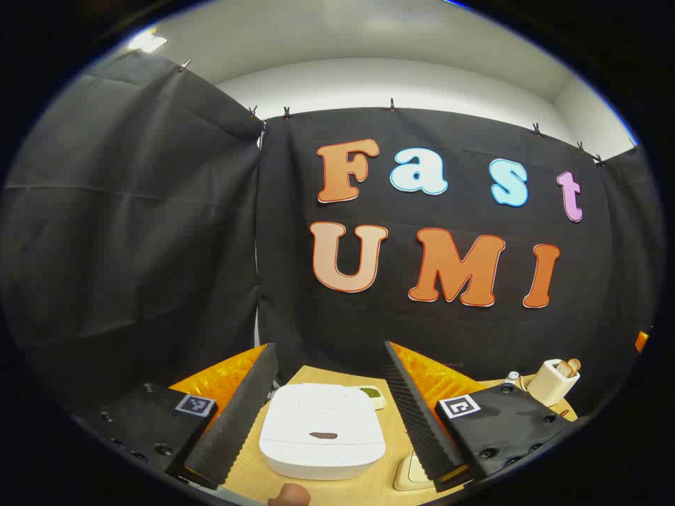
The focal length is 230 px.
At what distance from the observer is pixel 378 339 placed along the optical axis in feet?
2.920

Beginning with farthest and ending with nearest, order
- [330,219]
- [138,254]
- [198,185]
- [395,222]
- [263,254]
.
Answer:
[263,254]
[330,219]
[395,222]
[198,185]
[138,254]

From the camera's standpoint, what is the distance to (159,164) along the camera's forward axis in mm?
485

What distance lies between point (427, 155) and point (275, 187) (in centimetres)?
72.2

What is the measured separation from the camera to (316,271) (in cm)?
98.4

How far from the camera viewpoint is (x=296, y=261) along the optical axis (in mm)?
1040

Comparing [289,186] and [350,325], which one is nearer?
[350,325]

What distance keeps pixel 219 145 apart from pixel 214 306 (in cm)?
77.4

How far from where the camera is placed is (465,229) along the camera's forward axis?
0.769 metres

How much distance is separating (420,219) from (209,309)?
3.080ft

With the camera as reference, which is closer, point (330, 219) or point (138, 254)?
point (138, 254)

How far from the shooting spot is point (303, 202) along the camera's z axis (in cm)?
99.5

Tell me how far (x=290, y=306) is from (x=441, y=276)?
2.346 ft

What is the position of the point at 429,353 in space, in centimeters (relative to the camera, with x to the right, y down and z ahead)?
(39.7, 48.0, 81.1)

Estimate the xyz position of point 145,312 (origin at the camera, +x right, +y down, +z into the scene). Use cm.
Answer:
(-57.5, 20.3, 47.2)

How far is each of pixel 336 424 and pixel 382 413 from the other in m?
0.334

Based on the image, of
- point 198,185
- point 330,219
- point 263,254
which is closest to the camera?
point 198,185

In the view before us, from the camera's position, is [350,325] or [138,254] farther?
[350,325]

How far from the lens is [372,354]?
90.0 centimetres

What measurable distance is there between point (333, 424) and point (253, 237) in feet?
3.075

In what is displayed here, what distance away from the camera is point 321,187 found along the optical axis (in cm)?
95.6

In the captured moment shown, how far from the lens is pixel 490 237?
28.89 inches

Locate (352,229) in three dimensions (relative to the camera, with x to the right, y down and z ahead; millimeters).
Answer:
(62, -110, 915)
